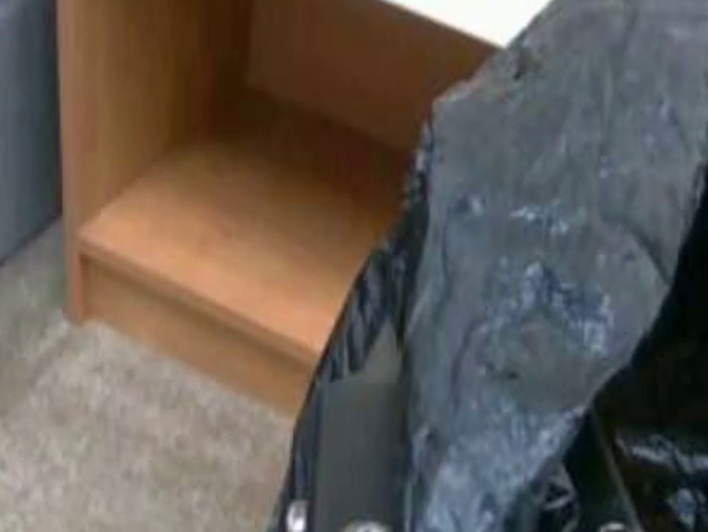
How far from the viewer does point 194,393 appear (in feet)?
2.076

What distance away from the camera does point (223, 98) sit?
2.667ft

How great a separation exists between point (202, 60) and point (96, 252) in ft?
0.618

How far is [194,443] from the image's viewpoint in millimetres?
596

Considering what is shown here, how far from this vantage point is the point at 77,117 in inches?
23.31

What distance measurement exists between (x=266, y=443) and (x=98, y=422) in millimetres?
127

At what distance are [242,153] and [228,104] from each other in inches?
2.94

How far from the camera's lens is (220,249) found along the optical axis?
0.654 metres

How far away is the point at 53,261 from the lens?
2.308 ft

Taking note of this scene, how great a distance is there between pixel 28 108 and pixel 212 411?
244mm

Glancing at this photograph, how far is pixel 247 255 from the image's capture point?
655 mm

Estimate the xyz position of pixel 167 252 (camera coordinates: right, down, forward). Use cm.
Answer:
(-15.0, -0.7, 63.8)

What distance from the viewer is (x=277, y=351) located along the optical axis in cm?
61.1

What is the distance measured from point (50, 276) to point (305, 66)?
0.309 m

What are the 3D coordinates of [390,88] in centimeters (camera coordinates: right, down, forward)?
(3.7, -13.4, 81.8)

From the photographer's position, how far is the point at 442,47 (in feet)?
2.579

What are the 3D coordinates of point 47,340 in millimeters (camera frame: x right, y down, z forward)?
(-249, 46, 640)
